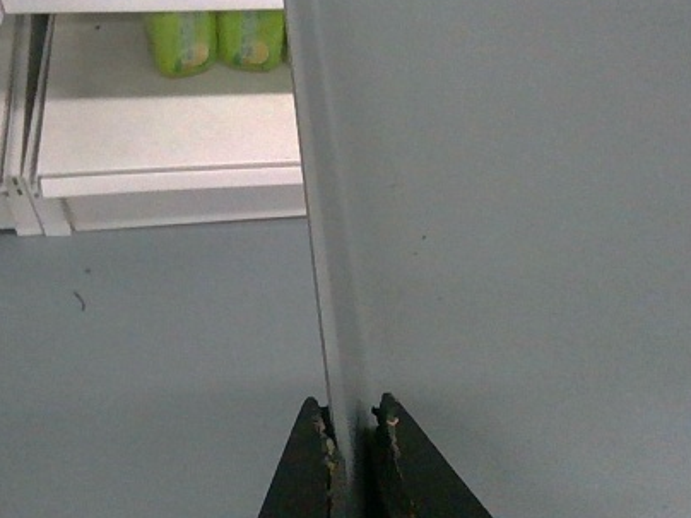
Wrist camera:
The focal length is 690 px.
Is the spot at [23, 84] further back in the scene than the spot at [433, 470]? yes
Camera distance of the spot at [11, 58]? 1048 millimeters
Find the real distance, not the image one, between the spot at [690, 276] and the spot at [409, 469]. 76 millimeters
